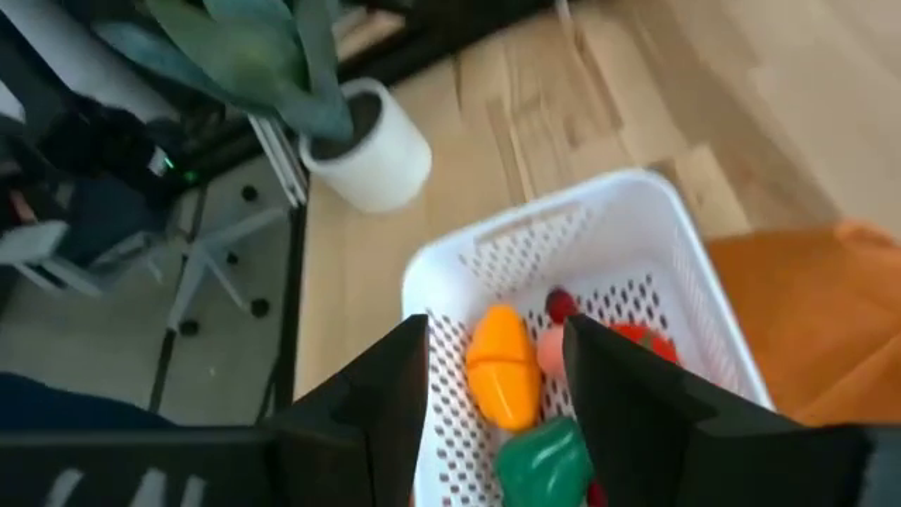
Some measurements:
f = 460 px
lateral correction for the white perforated container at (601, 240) ... right
approach-axis distance from the fingertips to the white perforated container (centimeters) ... 15.5
